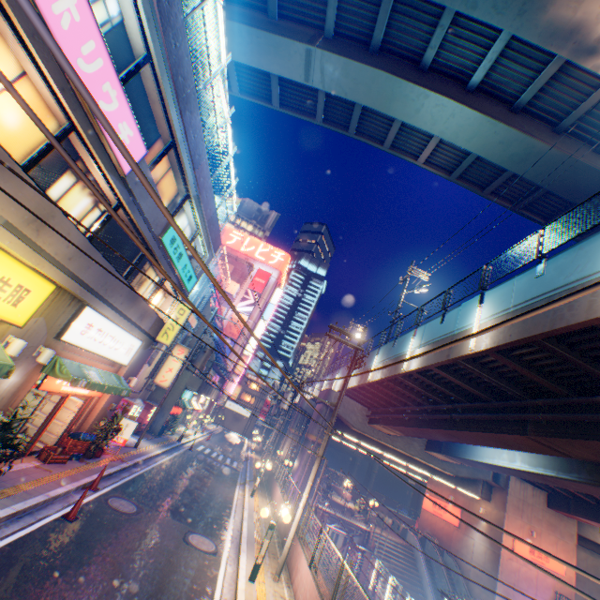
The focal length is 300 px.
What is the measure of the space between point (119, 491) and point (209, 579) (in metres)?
5.41

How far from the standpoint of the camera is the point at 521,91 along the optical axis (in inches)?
634

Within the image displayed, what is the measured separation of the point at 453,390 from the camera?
14906mm

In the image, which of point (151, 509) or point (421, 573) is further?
point (421, 573)

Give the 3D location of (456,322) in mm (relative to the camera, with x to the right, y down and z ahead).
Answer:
(6480, 915, 12453)

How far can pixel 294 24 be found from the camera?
17.6 m

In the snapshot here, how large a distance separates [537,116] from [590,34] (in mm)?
4639

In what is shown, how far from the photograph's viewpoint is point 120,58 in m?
7.78

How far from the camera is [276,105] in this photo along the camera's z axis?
22.5 metres

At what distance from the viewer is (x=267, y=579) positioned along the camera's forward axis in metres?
10.1

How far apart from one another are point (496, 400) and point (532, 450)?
7.48 feet

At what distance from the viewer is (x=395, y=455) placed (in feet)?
89.0

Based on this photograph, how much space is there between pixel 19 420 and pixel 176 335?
798 cm

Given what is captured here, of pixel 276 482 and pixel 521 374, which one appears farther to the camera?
pixel 276 482

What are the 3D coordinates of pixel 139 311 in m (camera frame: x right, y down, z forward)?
(-6.99, 0.51, 13.04)

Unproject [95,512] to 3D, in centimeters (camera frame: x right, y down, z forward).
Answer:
(-664, 688, 972)

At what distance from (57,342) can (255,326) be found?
42.7m

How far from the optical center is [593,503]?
74.1 ft

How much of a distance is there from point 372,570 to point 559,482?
17.0 meters

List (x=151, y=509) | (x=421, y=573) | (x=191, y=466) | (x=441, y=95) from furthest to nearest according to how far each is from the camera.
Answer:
1. (x=421, y=573)
2. (x=191, y=466)
3. (x=441, y=95)
4. (x=151, y=509)

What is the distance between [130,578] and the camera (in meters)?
7.54

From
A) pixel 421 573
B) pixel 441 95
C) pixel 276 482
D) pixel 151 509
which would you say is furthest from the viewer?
pixel 421 573

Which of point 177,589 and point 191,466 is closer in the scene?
point 177,589
